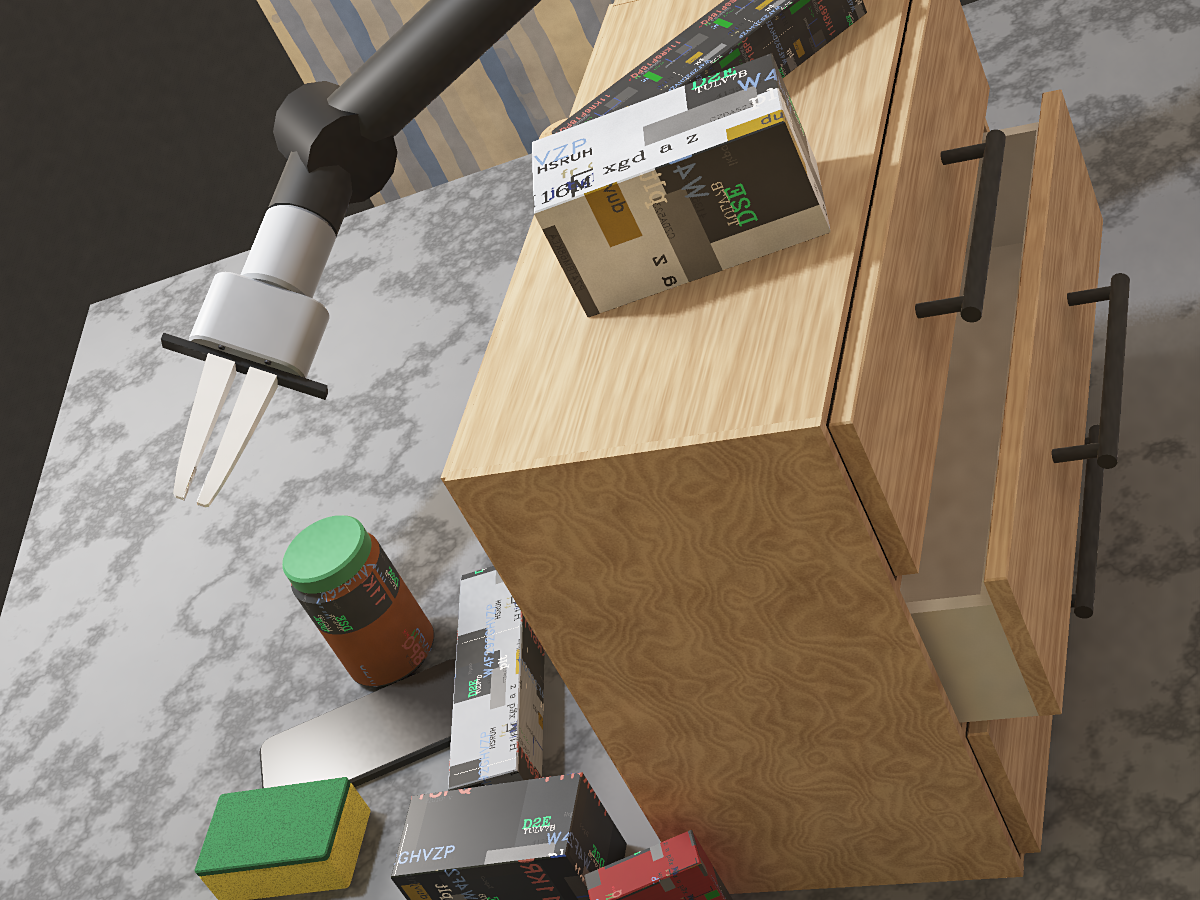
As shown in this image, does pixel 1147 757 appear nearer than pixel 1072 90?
Yes

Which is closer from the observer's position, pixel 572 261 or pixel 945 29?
pixel 572 261

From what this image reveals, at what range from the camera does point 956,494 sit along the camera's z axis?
1327 millimetres

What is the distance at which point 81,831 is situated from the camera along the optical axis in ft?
5.289

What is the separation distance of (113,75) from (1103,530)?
3536 mm

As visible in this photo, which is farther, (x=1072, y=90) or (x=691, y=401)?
(x=1072, y=90)

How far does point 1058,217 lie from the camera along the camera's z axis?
1337 mm

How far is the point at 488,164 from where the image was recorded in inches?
136.57

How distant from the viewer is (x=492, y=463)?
1133mm

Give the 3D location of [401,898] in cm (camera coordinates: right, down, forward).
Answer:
(-12.6, 28.5, 144.4)

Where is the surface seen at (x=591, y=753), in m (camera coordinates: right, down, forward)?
(-0.006, 0.197, 1.472)

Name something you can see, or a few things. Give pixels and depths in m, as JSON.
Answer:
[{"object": "box", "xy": [678, 187], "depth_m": 1.140}]

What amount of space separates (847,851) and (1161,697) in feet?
0.683

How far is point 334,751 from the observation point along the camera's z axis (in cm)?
155.7

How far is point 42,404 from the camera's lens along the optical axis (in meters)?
3.789

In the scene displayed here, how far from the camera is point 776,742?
1231 millimetres

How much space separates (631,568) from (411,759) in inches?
16.76

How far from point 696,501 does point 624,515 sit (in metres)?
0.040
